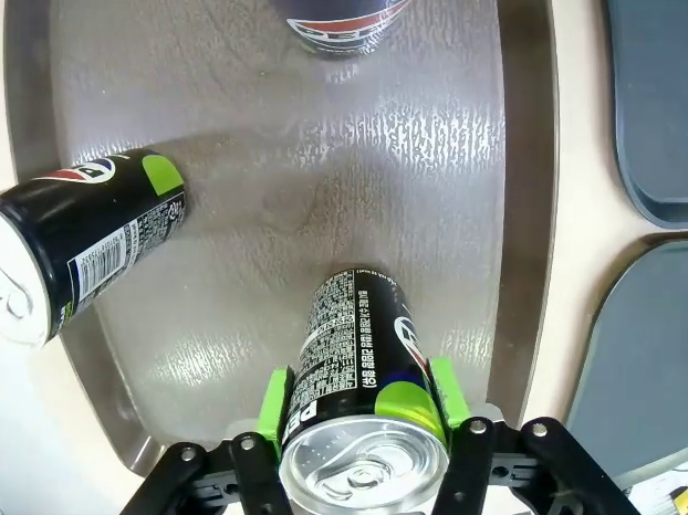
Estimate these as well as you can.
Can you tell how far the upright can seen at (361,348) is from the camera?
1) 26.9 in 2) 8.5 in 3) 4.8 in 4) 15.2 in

3) 4.8 in

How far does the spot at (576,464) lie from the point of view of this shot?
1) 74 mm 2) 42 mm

1) 74 mm

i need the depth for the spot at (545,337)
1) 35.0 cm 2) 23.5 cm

2) 23.5 cm

